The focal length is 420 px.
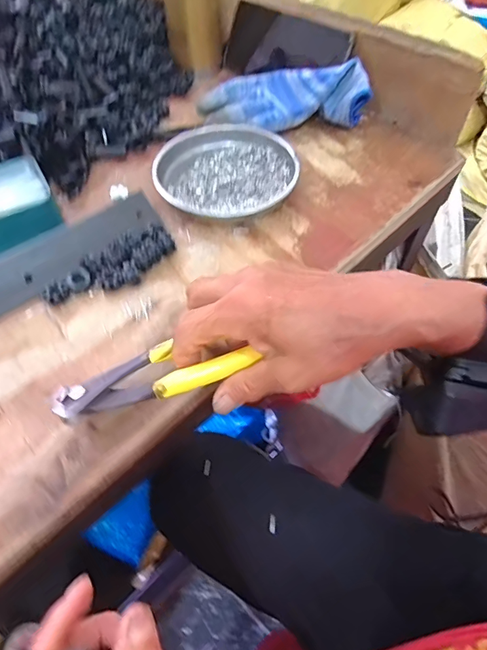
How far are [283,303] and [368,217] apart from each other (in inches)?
8.18

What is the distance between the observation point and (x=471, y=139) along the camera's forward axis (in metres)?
1.471

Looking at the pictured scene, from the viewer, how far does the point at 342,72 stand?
1.364 feet

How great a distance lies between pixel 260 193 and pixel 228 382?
0.696 feet

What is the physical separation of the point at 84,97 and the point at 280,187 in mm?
233

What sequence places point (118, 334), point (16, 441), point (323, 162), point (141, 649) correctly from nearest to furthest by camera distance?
point (141, 649) → point (16, 441) → point (118, 334) → point (323, 162)

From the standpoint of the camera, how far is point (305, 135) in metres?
0.450

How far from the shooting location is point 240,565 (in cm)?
37.5

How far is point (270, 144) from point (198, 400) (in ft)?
0.910

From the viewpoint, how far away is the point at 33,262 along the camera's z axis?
12.90 inches

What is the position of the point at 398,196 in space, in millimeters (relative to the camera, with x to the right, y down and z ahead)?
(144, -119, 393)

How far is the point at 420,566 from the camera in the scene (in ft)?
1.147

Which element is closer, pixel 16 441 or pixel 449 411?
pixel 449 411

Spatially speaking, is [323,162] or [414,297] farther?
[323,162]

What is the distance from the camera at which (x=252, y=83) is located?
452 millimetres

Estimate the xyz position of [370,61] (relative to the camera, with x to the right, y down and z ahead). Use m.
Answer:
(0.132, -0.274, 0.442)

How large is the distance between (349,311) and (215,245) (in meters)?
0.178

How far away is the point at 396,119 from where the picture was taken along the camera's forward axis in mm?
461

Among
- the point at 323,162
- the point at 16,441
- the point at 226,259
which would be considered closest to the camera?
the point at 16,441

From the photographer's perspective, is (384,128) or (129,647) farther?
(384,128)

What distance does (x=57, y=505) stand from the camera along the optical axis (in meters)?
0.243

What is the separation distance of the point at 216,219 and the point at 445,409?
23.9 centimetres

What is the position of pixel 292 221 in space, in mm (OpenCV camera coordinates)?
(44, -92, 375)
